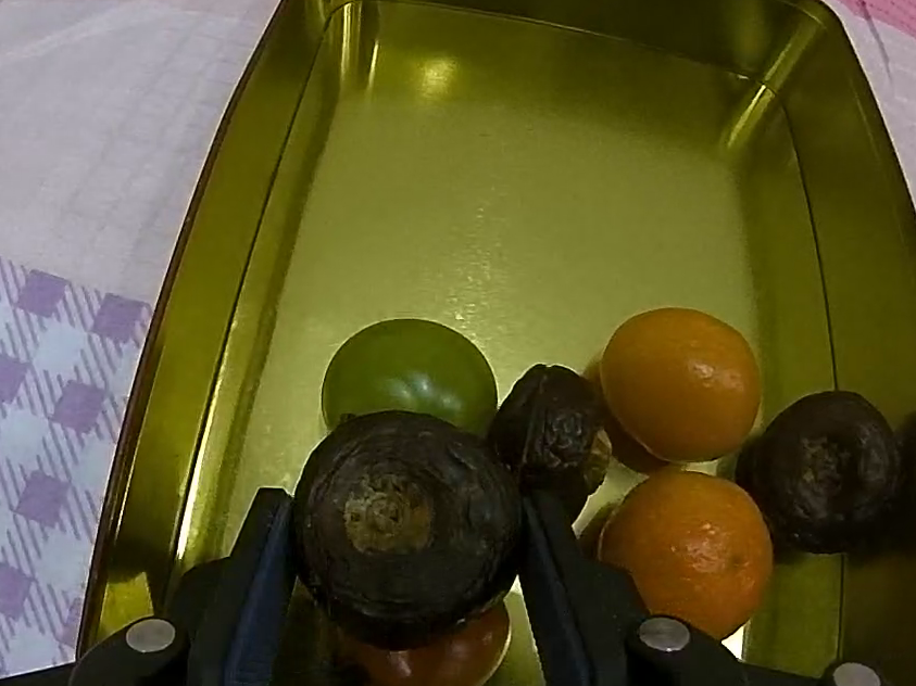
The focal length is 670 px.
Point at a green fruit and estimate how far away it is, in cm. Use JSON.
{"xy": [397, 366], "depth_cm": 13.6}
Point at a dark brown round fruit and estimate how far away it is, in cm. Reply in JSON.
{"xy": [825, 469], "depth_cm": 13.7}
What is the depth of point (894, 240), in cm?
14.9
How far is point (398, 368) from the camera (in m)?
0.135
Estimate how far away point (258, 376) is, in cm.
16.6
